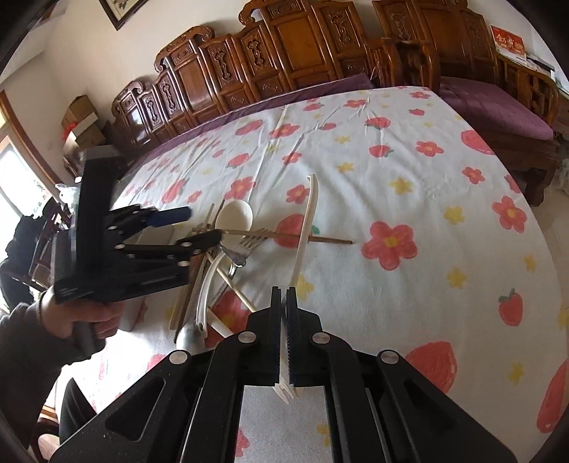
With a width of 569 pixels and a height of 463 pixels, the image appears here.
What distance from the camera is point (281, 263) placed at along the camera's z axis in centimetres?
23.0

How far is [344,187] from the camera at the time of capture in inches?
10.30

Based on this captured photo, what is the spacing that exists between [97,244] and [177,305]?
15.6 cm

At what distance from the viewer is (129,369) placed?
20.9 centimetres

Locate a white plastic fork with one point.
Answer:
(306,228)

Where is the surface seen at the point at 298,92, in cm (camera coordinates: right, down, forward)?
(7.7, -74.5, 92.0)

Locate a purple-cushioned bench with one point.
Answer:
[498,107]

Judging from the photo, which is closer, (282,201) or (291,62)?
(282,201)

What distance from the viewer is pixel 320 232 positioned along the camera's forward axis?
236 millimetres

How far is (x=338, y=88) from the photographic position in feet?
2.563

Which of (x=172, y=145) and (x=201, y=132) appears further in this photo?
(x=172, y=145)

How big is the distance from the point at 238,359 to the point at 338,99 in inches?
22.39

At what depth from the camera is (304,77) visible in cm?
92.7

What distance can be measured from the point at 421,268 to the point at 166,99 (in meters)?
1.721

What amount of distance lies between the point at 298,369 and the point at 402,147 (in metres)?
0.322

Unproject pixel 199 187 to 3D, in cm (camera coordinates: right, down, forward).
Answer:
(-16.6, -10.4, 40.4)

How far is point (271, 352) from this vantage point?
76 mm

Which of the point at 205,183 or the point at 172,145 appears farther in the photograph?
the point at 172,145

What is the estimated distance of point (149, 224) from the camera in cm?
21.3
